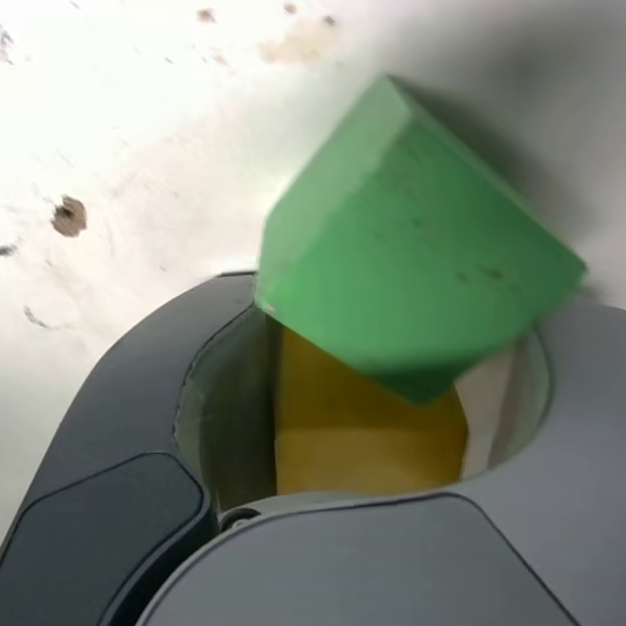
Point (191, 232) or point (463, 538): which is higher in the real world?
point (463, 538)

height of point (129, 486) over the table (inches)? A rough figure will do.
3 in

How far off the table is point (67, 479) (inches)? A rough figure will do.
3 in

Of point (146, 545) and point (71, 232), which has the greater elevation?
point (146, 545)

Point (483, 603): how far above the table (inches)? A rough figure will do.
4 in

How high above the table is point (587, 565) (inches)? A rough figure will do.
3 in

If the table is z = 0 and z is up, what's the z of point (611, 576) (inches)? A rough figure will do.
3 in

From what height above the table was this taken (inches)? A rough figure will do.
5 in

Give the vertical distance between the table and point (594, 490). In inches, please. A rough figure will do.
3 in

